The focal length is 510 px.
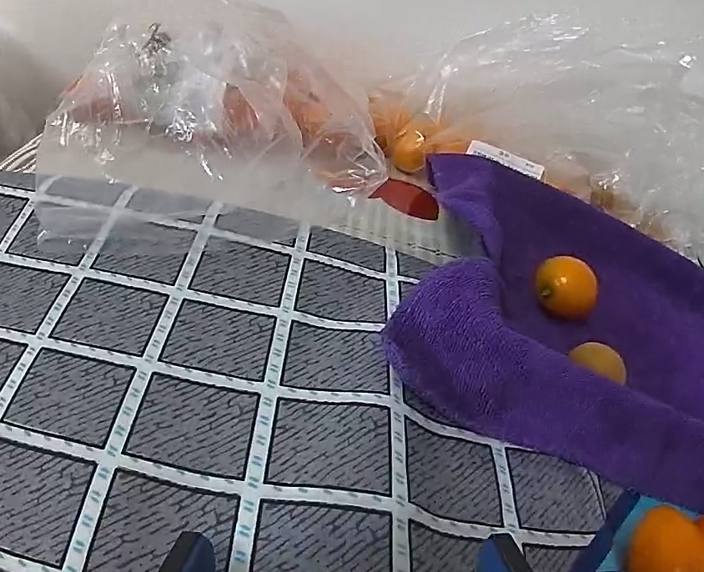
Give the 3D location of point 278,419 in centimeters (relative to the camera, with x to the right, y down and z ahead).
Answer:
(-2.3, 4.1, 15.3)

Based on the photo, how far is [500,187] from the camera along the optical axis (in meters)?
0.307

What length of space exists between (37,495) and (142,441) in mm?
35

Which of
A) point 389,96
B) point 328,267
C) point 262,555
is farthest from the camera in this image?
point 389,96

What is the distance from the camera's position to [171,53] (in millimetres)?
268

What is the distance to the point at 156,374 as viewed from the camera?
0.513ft

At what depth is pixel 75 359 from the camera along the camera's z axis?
5.97 inches

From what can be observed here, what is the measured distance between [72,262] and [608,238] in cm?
31.7

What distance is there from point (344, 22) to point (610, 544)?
42.2cm

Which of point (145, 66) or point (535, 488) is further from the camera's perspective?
point (145, 66)

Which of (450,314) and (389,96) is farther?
(389,96)

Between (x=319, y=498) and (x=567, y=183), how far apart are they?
12.27 inches

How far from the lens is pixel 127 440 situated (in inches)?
5.25

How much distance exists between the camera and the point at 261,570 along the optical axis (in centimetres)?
11.2

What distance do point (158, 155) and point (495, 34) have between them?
27.3cm

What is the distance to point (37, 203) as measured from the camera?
0.200 meters

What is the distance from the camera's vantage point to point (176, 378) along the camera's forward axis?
6.21 inches

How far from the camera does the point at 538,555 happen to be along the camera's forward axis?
0.447 feet

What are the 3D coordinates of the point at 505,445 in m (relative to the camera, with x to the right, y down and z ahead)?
(0.055, 0.056, 0.172)

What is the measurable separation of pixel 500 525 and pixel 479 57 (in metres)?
0.349

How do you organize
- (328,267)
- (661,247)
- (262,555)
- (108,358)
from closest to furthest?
(262,555)
(108,358)
(328,267)
(661,247)

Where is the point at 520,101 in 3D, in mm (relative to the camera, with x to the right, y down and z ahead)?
(132, -155, 381)

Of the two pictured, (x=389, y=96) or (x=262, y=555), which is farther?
(x=389, y=96)
